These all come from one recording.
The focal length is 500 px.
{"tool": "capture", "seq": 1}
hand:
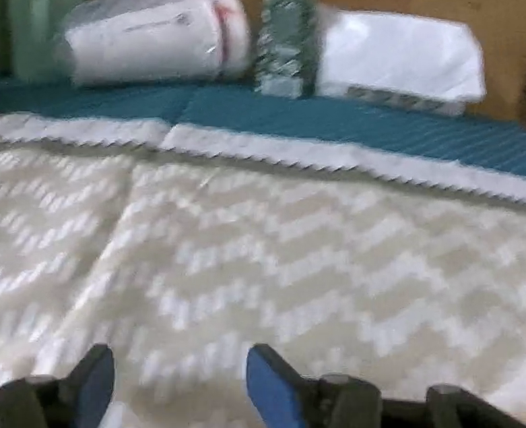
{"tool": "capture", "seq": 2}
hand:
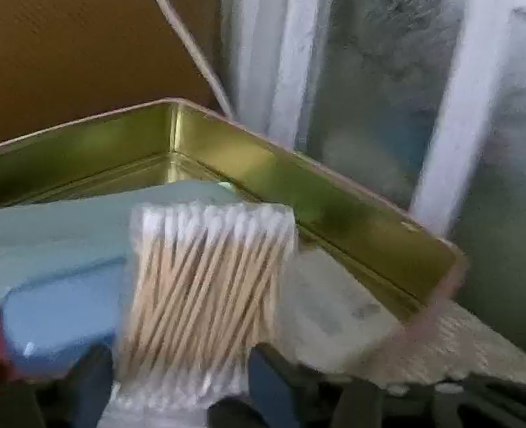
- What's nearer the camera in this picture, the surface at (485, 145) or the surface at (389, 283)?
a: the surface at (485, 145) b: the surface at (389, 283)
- b
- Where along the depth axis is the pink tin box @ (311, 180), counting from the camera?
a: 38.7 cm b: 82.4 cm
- a
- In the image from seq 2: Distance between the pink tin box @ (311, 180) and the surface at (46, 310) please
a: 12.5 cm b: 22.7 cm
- b
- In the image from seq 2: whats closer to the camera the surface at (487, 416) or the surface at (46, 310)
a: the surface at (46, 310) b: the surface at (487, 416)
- b
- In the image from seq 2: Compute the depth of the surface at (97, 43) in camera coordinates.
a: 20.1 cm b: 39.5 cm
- b
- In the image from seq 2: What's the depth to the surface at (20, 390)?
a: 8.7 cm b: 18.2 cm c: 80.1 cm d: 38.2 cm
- a
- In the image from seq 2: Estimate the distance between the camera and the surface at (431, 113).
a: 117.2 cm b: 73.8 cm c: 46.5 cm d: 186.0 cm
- c
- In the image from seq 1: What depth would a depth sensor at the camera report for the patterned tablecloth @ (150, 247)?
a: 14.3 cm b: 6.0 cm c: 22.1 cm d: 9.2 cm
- c
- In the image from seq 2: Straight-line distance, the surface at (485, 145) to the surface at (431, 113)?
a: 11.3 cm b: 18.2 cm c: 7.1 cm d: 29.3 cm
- c
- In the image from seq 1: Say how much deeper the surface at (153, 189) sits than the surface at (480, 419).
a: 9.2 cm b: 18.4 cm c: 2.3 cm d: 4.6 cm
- b
